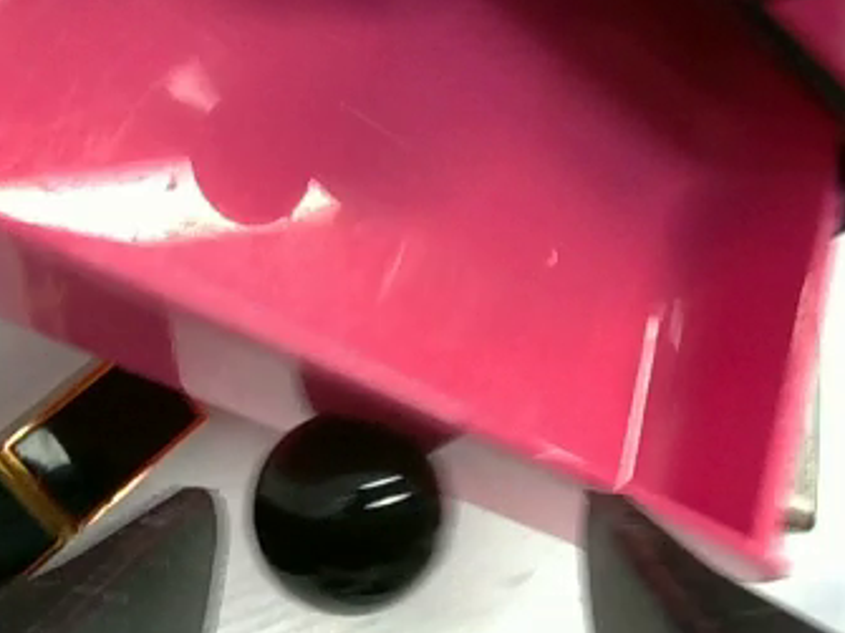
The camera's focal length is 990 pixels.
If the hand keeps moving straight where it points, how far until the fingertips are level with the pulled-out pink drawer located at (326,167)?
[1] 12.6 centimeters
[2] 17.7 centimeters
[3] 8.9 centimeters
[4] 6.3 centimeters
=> 4
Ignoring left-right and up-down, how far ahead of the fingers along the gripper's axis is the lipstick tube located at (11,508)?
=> 1.8 centimeters.
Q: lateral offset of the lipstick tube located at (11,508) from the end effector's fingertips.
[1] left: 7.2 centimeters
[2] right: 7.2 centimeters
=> 1
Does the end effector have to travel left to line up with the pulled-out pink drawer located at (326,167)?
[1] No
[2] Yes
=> 2
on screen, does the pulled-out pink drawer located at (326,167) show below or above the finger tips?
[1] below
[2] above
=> 2
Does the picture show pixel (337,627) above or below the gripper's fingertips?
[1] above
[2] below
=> 2
